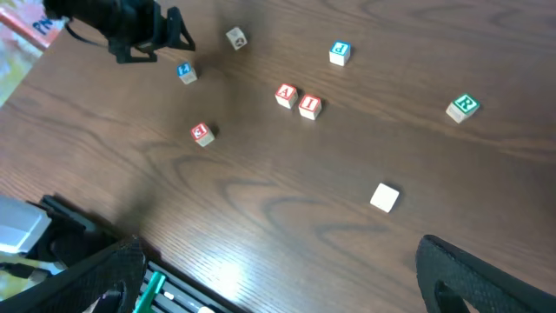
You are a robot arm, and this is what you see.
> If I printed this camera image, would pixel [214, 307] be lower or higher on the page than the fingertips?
lower
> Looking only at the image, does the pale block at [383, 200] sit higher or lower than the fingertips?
higher
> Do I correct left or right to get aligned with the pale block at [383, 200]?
right
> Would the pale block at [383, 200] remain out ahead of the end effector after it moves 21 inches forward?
no
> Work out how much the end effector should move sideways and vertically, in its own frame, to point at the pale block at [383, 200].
6.3 inches to the right, then 6.5 inches down
